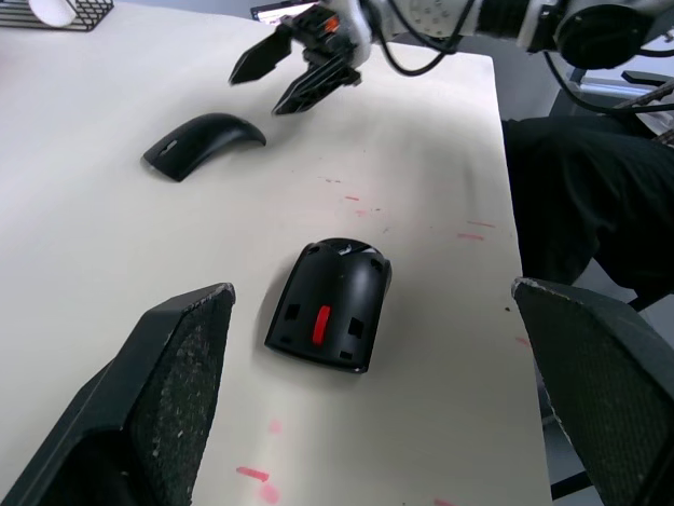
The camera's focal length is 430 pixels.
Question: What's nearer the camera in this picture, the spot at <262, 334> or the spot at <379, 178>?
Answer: The spot at <262, 334>.

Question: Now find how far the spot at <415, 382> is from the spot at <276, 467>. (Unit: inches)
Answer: About 3.3 inches.

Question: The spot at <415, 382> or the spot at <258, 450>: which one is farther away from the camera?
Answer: The spot at <415, 382>.

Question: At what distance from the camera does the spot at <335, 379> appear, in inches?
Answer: About 9.1 inches.

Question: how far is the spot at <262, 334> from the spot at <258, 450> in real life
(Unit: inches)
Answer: About 2.7 inches.

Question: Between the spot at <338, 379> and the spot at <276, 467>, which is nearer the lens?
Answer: The spot at <276, 467>.

